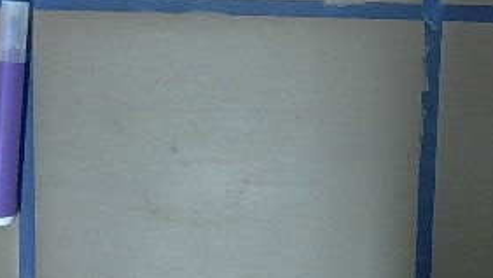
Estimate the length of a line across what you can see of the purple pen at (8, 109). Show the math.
True size ~ 13.1 cm
Opposite edges: (2, 225), (14, 3)
Apparent size = sqrt((14 - 2)**2 + (225 - 3)**2) = 222 px
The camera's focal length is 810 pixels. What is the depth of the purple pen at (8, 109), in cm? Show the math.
Depth = focal length * true size / apparent size = 810 * 13.1 / 222 = 47.8 cm
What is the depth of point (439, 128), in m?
0.486
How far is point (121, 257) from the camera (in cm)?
49.7
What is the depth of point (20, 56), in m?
0.477
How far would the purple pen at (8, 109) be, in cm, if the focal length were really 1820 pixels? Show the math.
Depth = focal length * true size / apparent size = 1820 * 13.1 / 222 = 107.4 cm
